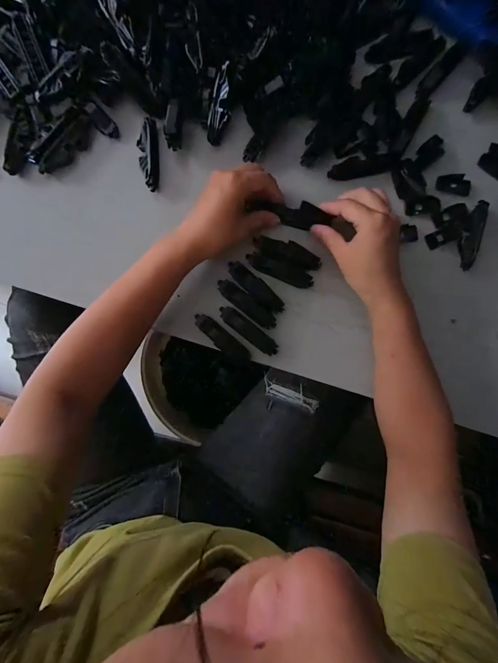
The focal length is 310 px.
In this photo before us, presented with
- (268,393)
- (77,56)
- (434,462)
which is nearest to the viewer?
(434,462)

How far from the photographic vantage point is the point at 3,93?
340 mm

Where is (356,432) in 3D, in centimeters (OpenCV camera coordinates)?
(15.6, 14.7, 44.7)

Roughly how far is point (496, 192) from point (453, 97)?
0.404ft

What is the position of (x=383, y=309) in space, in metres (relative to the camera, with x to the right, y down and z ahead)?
(0.141, -0.023, 0.323)

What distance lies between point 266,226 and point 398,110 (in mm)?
211

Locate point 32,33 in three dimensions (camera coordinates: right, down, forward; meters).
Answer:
(-0.236, -0.326, 0.337)

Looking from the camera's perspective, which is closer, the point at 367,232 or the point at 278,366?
the point at 367,232

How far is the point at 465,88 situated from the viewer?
36.2 cm

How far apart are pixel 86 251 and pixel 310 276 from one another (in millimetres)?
284

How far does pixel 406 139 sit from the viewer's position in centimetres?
36.3

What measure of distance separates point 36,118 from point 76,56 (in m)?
0.079

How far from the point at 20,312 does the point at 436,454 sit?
1.706 feet

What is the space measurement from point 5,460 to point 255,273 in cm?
27.8

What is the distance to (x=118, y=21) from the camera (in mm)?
324

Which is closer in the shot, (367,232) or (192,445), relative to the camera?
(367,232)

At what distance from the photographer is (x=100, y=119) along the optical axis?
348mm

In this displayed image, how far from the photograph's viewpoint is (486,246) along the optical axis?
363 millimetres

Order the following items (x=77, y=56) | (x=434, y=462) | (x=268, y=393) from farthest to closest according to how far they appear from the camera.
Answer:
(x=268, y=393) > (x=77, y=56) > (x=434, y=462)

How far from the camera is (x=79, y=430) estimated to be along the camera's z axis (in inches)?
10.59

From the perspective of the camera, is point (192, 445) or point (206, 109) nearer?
point (206, 109)

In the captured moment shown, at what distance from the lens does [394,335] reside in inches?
12.76

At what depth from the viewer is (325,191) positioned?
13.91 inches
